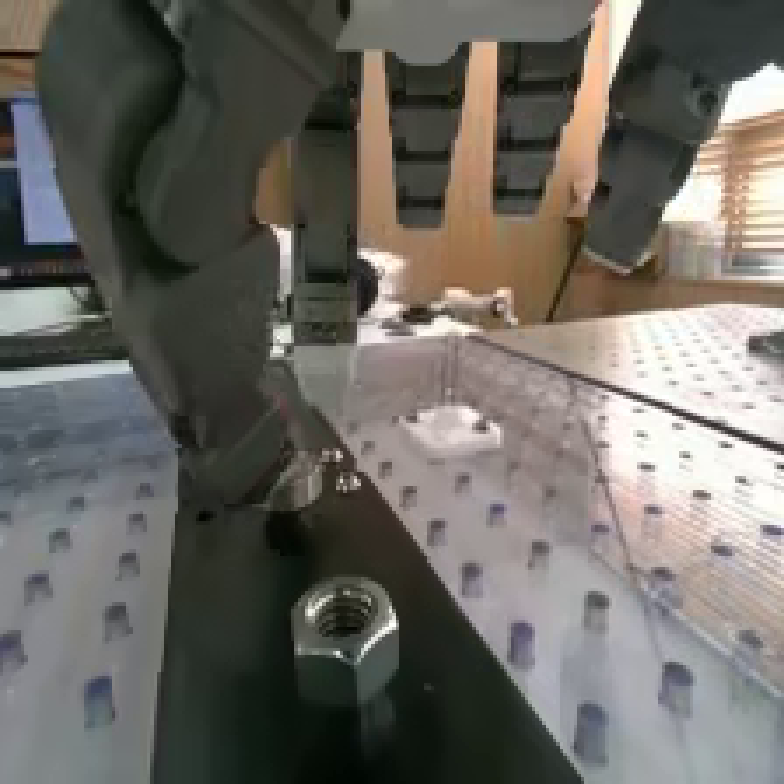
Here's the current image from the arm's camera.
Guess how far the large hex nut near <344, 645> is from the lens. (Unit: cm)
7.9 cm.
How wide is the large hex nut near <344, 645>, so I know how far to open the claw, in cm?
Probably around 1.8 cm.
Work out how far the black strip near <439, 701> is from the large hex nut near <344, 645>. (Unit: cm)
It's about 2.5 cm.
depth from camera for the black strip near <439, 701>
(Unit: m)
0.093 m, roughly.
